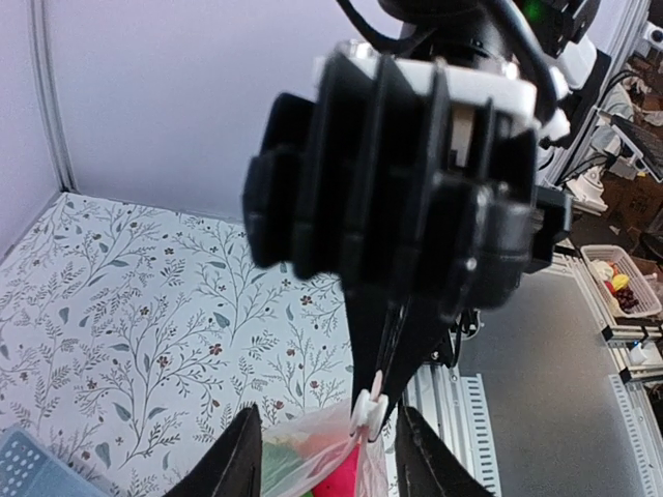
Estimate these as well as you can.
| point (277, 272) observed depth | 57.6 centimetres. |
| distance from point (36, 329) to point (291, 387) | 39.3 centimetres. |
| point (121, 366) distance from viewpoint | 39.6 centimetres. |
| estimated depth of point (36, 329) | 39.1 centimetres. |
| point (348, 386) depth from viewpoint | 45.0 centimetres. |
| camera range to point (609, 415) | 45.2 centimetres. |
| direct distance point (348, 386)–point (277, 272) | 22.2 centimetres. |
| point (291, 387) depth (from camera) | 43.4 centimetres. |
